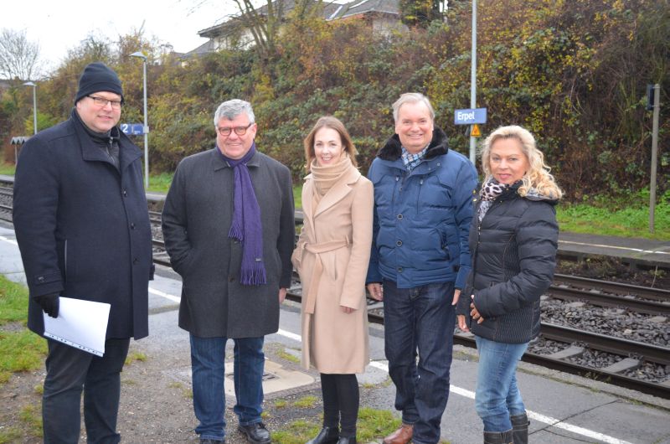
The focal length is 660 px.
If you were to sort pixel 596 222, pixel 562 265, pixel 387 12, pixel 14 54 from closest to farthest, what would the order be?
pixel 562 265
pixel 596 222
pixel 387 12
pixel 14 54

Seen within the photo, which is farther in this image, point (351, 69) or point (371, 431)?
point (351, 69)

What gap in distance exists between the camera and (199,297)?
3.90 m

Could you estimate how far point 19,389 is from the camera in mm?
4871

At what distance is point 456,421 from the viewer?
4410 millimetres

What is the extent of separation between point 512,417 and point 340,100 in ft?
71.4

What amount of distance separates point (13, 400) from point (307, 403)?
6.70 feet

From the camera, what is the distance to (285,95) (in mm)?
28875

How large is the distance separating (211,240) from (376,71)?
2140 centimetres

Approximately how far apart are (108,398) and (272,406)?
4.29 ft

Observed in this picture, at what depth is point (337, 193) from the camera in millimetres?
3893

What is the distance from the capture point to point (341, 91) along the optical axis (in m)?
25.4

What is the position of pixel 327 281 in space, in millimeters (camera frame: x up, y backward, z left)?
(-353, -3914, 42)

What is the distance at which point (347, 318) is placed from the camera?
3.93 m

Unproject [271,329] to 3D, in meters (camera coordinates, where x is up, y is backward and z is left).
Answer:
(-0.66, -4.05, 0.38)

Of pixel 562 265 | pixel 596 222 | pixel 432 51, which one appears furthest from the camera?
pixel 432 51

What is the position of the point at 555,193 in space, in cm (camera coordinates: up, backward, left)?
(15, -336, -111)

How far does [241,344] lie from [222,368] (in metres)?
0.18

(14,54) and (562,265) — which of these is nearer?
(562,265)

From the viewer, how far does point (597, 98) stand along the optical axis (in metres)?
17.7

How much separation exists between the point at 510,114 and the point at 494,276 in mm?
16844

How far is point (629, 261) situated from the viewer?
11.1 m

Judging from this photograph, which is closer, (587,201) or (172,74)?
(587,201)
